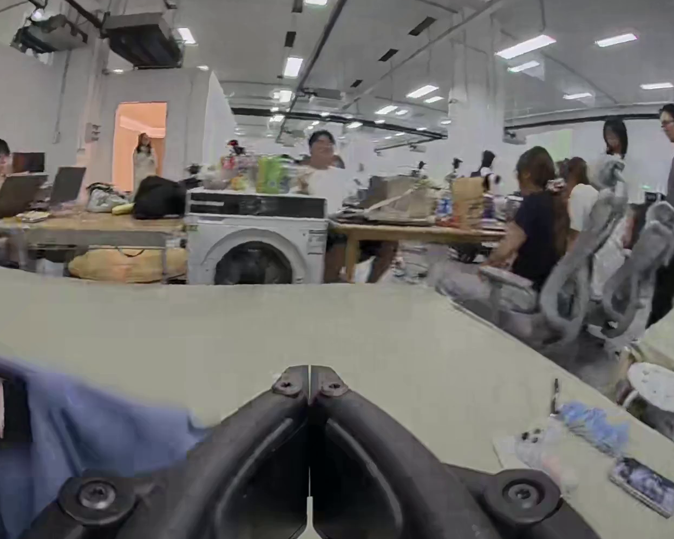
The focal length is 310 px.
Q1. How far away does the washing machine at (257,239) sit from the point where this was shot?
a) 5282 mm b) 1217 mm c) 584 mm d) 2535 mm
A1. b)

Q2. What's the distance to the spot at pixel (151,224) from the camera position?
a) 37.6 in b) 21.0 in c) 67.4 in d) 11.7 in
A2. a)

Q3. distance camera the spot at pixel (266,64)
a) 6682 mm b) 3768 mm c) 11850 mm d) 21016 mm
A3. a)

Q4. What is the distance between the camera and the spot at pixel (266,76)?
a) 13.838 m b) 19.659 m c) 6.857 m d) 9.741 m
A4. c)

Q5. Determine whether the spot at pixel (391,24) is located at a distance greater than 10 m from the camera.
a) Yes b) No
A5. b)

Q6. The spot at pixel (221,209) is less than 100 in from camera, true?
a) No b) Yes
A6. b)

